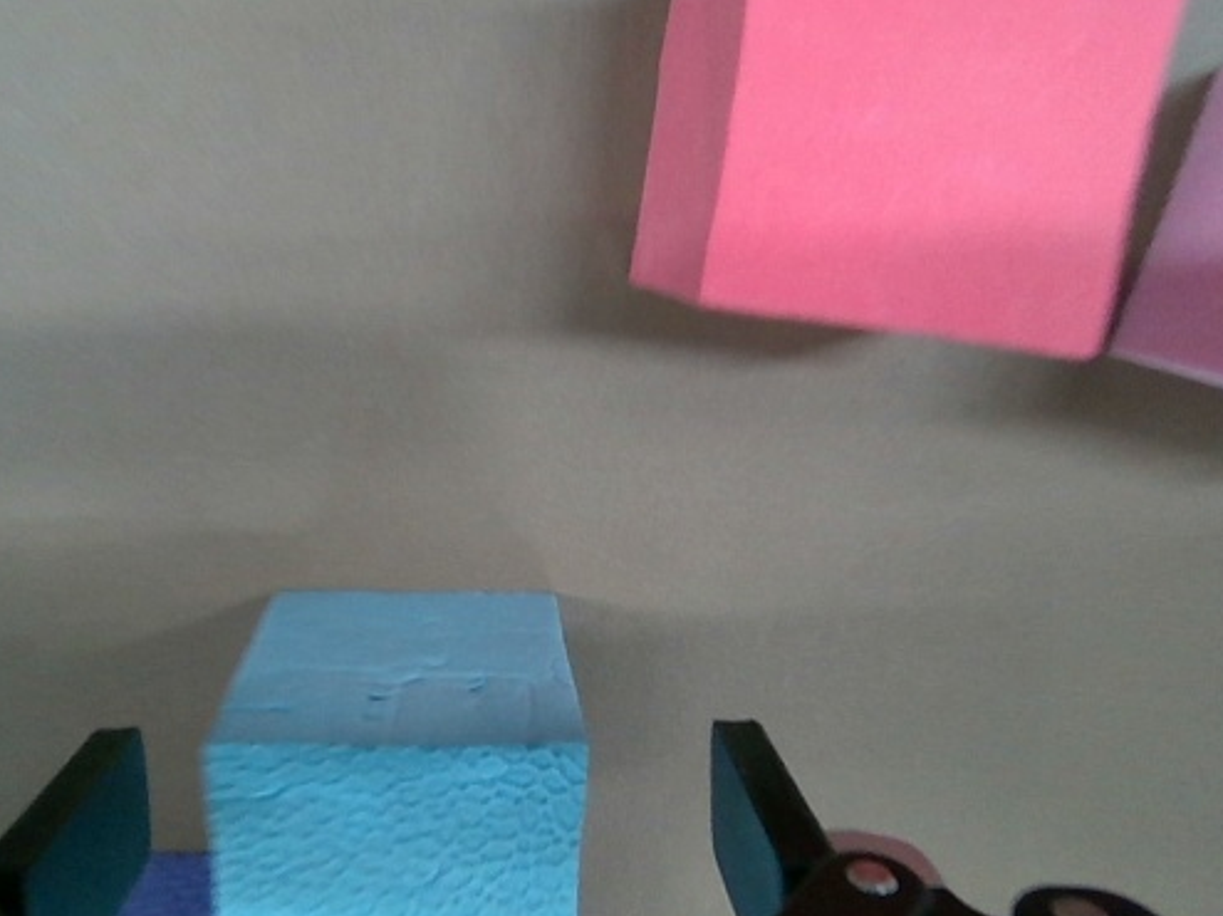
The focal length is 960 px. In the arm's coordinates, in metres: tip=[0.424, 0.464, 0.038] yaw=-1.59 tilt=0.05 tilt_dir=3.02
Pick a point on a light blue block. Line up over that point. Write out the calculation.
Light blue block: pixel (394, 788)
Going straight down, the gripper lands at: (430, 741)
Error right in the picture ≈ -0.004 m
Error up in the picture ≈ 0.003 m
Picture right, in the arm's axes = (cos(yaw), sin(yaw)) = (cos(-1.59), sin(-1.59)) = (-0.019, -1.000)
Picture up, in the arm's axes = (-sin(yaw), cos(yaw)) = (1.000, -0.019)
Move = error right * picture right + error up * picture up = -0.004 * (-0.019, -1.000) + 0.003 * (1.000, -0.019) = (0.003, 0.004) m
Target = tip + move = (0.424, 0.464) + (0.003, 0.004) = (0.427, 0.468) m
Distance to move = sqrt(0.003^2 + 0.004^2) = 0.005 m
Lined up already (within 0.02 m)? 0.005 < 0.02, so yes
